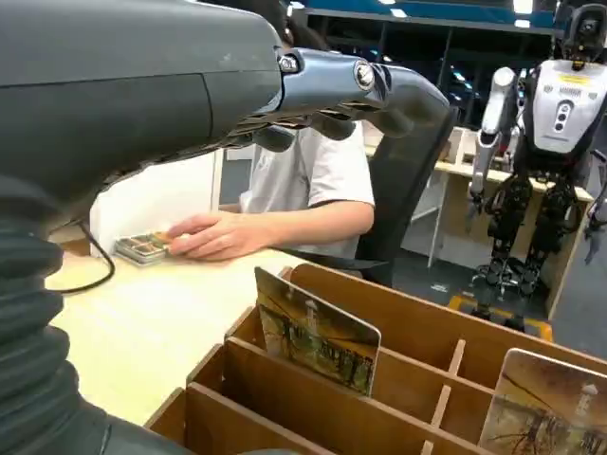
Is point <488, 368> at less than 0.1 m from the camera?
no

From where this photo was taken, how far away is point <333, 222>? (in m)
0.643 m or so.

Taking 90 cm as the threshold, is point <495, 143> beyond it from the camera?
yes

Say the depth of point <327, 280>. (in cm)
The camera is 20.9 cm from point <327, 280>.

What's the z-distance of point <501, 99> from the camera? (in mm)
The depth is 1752 mm.

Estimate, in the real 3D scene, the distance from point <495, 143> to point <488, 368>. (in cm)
approx 188.4 cm

